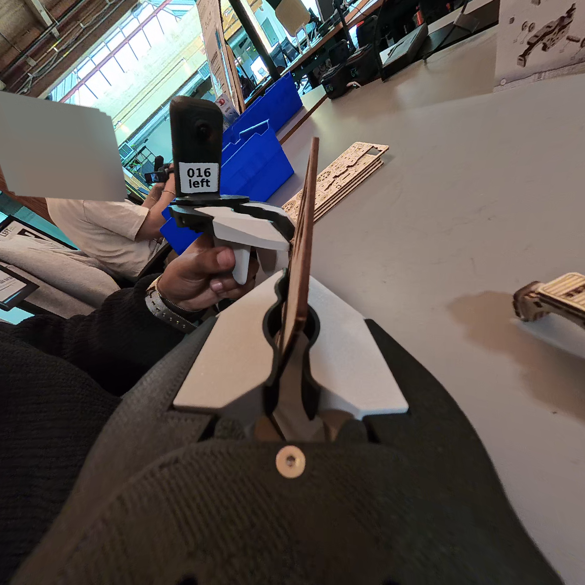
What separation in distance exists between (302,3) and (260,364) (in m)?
2.990

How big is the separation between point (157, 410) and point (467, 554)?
0.068 meters

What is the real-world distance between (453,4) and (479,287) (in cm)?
230.1

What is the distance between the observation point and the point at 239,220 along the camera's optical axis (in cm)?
17.4

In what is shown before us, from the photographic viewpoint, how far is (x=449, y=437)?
5.8 centimetres

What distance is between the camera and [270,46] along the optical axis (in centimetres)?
429.6

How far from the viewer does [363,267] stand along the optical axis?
0.230 metres

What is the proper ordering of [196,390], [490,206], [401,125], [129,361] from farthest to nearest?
[401,125], [129,361], [490,206], [196,390]

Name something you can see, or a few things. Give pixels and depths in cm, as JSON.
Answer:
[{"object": "sheet", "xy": [305, 221], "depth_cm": 8.3}, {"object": "seated person", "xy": [104, 228], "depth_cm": 103.2}, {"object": "instruction page", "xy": [538, 41], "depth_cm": 22.5}]

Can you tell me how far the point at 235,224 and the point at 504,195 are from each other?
0.665 feet

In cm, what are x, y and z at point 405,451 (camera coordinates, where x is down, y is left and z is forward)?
(3.6, -2.5, 5.5)

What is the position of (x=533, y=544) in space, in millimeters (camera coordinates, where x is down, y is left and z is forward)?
(44, -42, 43)

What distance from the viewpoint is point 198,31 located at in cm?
456.9

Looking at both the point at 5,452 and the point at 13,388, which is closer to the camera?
the point at 5,452

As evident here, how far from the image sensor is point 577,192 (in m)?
0.156

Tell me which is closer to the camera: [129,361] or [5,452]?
[5,452]

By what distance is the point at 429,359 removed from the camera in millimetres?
150

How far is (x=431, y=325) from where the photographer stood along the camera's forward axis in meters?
0.161
